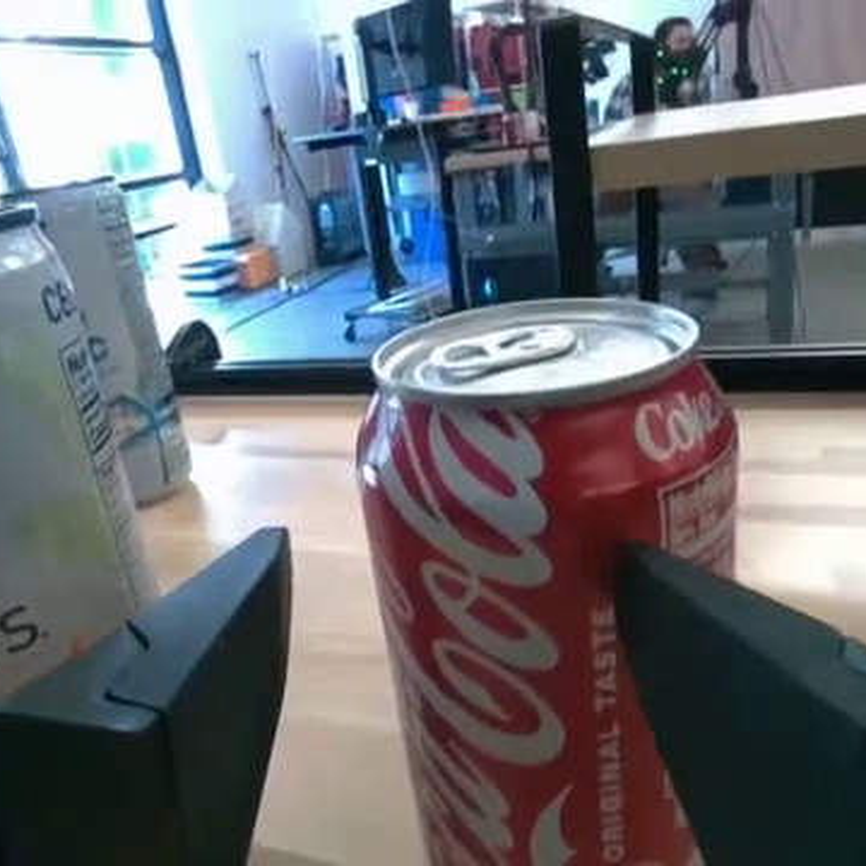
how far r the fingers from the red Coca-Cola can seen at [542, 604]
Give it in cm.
1.1 centimeters
